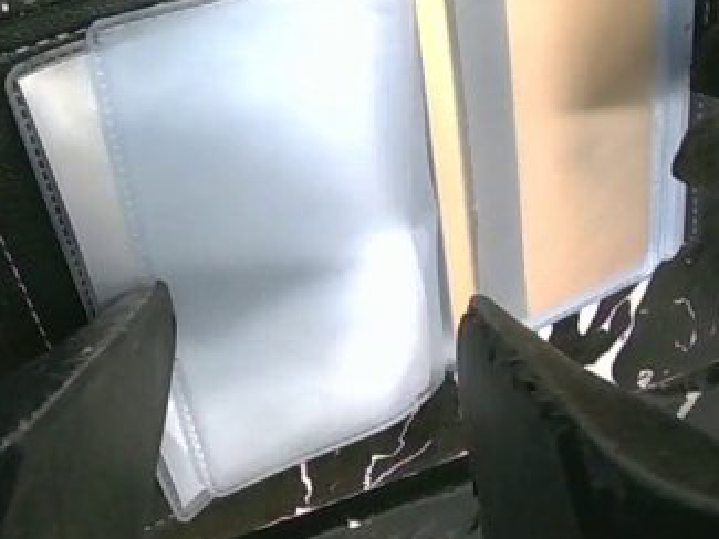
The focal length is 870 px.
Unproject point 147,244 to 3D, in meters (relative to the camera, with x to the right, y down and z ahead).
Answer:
(-0.035, -0.004, 0.142)

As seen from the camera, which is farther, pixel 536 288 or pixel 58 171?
pixel 536 288

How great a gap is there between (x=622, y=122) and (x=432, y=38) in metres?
0.054

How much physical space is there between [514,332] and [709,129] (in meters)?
0.058

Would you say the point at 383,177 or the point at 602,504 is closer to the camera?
the point at 602,504

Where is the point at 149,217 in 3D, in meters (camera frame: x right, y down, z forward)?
(-0.034, -0.009, 0.140)

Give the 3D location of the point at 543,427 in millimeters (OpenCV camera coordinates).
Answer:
(19, 16, 92)

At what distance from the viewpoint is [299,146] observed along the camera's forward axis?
0.147m

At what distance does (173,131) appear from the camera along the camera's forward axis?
135 millimetres

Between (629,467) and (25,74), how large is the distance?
0.095 metres

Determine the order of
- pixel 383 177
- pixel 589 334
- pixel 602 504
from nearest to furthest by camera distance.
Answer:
pixel 602 504
pixel 383 177
pixel 589 334

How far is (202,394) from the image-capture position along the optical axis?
0.525ft

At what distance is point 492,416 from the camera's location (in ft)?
0.392

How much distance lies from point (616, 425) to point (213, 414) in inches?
3.54

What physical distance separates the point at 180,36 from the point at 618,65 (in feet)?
0.305

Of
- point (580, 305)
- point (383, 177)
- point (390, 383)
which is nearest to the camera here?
point (383, 177)

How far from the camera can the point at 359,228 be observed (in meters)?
0.161

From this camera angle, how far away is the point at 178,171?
0.455ft

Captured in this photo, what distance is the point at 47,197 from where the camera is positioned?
0.133 metres

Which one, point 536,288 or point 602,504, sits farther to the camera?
point 536,288

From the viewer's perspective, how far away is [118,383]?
112mm

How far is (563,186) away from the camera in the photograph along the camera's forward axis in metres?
0.182

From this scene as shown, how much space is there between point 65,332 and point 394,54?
7.4 centimetres
